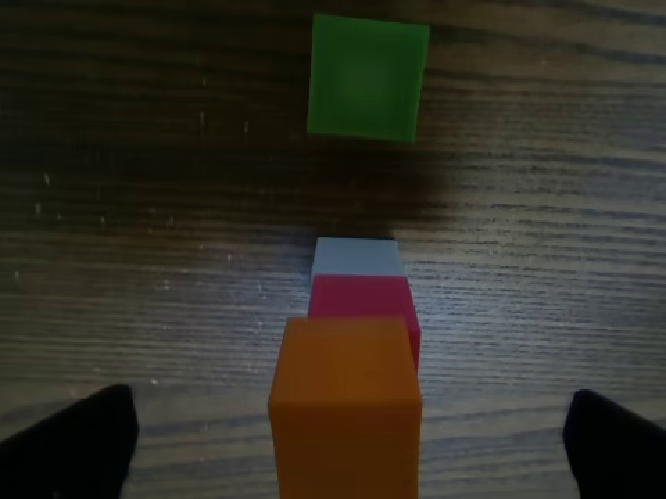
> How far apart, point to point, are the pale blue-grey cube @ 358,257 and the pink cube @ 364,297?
Approx. 2.3 cm.
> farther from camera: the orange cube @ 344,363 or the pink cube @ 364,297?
The pink cube.
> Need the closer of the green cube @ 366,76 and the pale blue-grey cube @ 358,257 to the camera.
The green cube.
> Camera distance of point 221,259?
Approx. 14.9 cm.
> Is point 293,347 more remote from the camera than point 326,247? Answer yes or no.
No.
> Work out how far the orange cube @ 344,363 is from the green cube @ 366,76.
Approx. 6.4 cm.
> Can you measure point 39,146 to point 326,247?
Approx. 9.1 cm.
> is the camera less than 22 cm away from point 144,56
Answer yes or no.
Yes.
